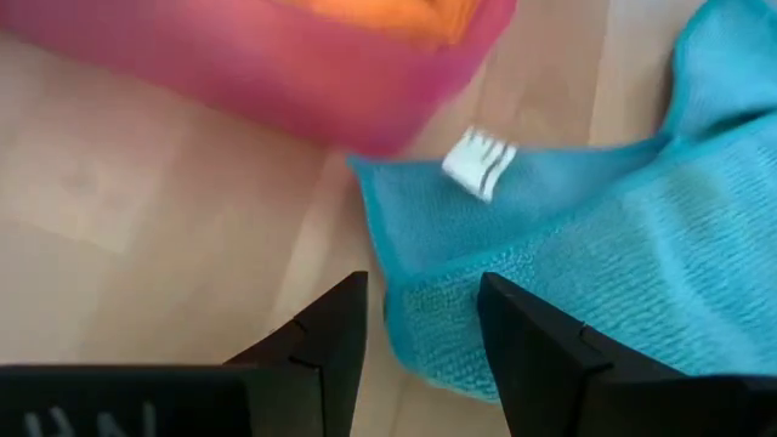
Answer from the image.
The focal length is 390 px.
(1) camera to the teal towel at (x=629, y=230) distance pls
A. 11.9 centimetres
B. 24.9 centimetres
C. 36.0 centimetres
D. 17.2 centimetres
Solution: A.
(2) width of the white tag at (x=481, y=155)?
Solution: 1.9 centimetres
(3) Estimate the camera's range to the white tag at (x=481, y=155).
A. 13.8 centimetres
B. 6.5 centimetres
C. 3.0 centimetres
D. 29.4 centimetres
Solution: A.
